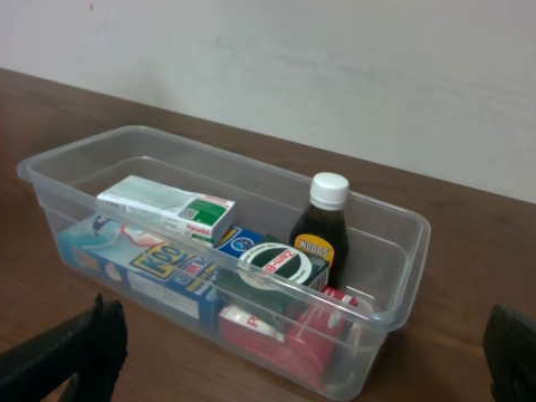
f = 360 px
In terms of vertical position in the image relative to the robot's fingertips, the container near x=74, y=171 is further up.
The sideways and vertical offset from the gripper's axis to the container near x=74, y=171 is 0.216 meters to the left and 0.044 meters down.
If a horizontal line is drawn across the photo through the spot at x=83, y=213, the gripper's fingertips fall below it.
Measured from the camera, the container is 0.334 meters away.
